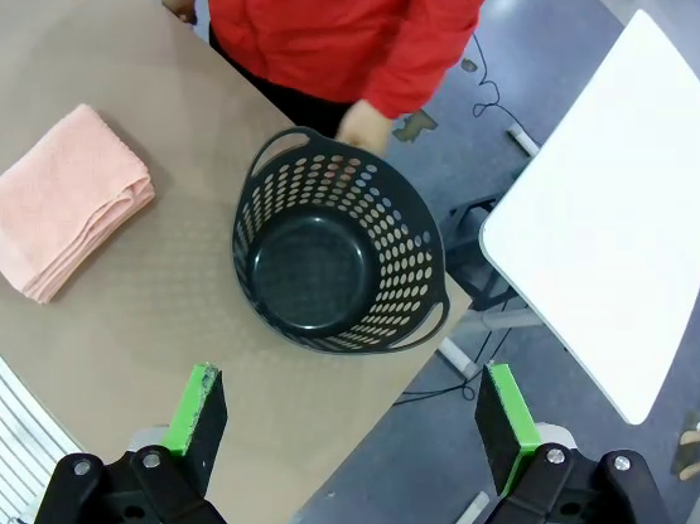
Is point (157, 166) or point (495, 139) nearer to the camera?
point (157, 166)

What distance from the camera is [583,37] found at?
2298 millimetres

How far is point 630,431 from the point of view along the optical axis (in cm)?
189.4

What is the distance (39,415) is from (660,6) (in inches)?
169.31

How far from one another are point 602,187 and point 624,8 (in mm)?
2605

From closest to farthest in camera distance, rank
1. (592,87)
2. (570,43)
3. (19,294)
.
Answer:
1. (19,294)
2. (592,87)
3. (570,43)

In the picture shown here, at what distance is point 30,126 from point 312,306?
56.9 centimetres

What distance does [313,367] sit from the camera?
2.212 feet

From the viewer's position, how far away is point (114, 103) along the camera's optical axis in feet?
2.159

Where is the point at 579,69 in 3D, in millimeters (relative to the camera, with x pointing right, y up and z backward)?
(1324, 1094, -2224)

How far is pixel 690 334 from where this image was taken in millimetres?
2127

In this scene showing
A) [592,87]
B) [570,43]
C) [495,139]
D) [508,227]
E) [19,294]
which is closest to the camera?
[19,294]

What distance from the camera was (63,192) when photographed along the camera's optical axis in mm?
565

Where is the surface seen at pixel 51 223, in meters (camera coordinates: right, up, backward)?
(-0.425, 0.054, -0.551)

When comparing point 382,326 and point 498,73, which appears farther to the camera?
point 498,73

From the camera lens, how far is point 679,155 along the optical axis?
104.1cm

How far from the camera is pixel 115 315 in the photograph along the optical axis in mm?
607

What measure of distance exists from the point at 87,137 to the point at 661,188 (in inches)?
49.83

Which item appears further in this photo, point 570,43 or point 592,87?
point 570,43

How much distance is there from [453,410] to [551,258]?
3.368ft

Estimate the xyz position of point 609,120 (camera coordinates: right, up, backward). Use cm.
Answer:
(64.6, 34.8, -96.5)

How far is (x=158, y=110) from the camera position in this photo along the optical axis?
2.219ft

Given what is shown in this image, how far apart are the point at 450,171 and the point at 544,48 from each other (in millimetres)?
1084
